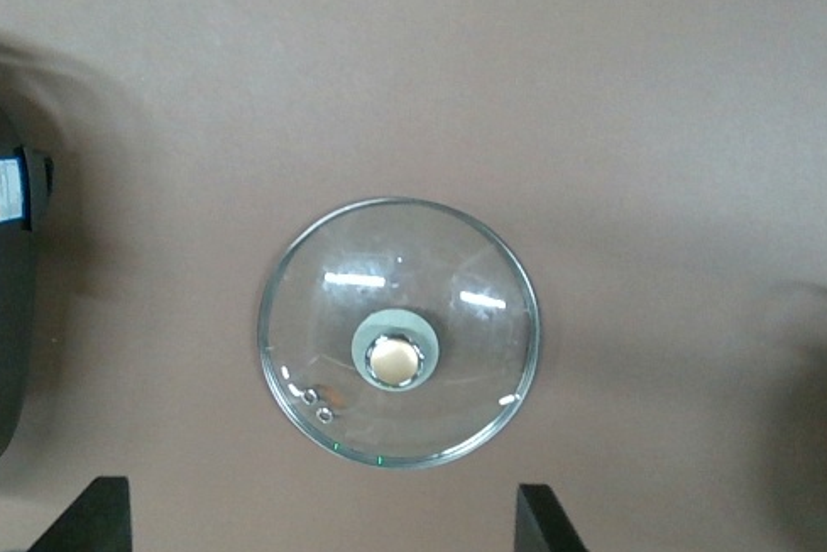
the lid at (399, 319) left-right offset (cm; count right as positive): 4
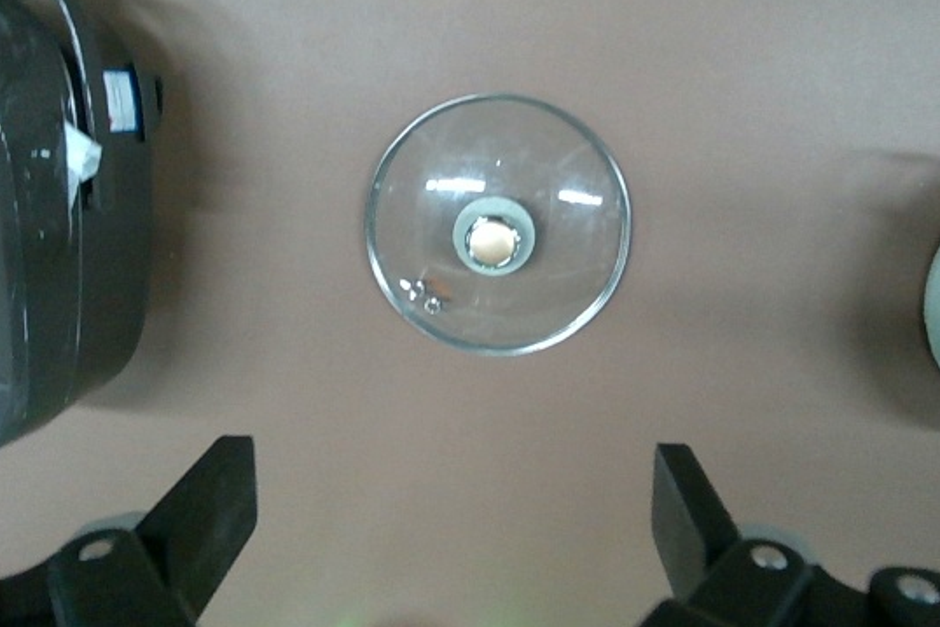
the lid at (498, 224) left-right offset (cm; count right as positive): 1
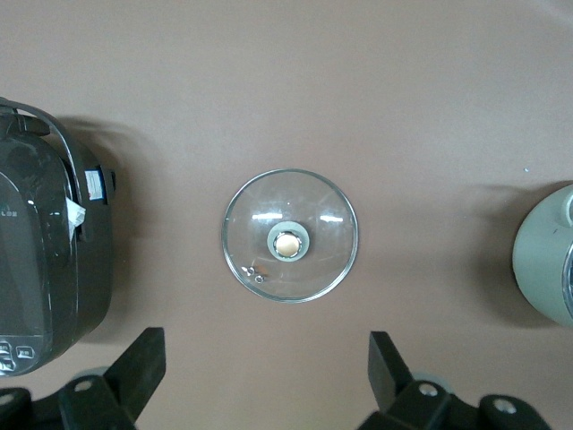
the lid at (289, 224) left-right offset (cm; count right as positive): 1
